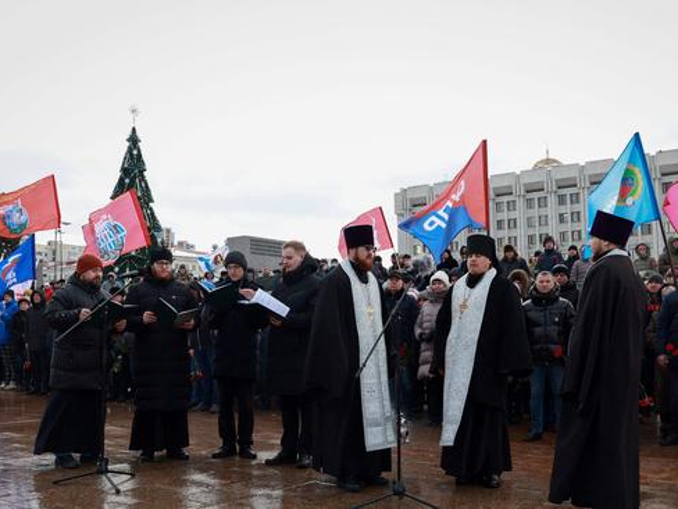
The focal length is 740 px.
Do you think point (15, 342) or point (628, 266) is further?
point (15, 342)

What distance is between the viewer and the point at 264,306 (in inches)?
275

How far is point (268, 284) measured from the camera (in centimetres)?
1315

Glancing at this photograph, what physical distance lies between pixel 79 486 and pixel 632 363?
4.65m

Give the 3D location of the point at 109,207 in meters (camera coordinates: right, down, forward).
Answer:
(-4.64, -0.94, 15.24)

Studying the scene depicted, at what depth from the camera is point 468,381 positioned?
6.33 m

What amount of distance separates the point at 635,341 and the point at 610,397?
415 millimetres

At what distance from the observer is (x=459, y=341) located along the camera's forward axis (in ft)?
21.3

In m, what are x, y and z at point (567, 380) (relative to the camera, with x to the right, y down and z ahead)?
(1.57, 0.87, 5.02)

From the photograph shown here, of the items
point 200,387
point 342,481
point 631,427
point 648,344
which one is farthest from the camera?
point 200,387

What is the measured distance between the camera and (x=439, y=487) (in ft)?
20.4

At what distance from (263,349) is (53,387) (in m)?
4.77

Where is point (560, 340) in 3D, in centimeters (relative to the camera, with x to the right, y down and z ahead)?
(272, 105, 894)

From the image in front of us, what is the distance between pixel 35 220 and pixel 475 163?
9.18m

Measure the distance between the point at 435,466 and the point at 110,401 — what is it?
9044 mm

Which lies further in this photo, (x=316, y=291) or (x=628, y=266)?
(x=316, y=291)

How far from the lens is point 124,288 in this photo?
6.99 metres

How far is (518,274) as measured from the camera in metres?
10.2

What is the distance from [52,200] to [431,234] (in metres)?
7.95

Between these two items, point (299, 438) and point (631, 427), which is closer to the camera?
point (631, 427)

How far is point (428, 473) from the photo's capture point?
6879 millimetres

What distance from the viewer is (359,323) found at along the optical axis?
6578 millimetres

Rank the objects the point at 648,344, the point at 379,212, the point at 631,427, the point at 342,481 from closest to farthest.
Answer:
the point at 631,427 < the point at 342,481 < the point at 648,344 < the point at 379,212
